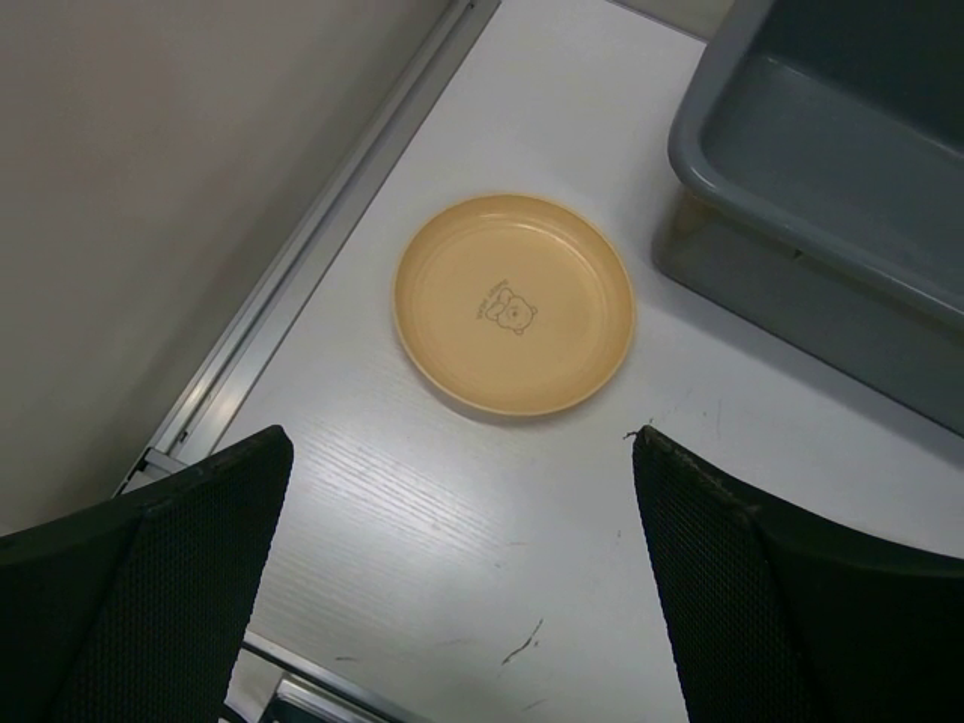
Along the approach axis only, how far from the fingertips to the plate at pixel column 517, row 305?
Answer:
27.3cm along the approach axis.
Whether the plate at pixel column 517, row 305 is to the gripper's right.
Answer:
Yes
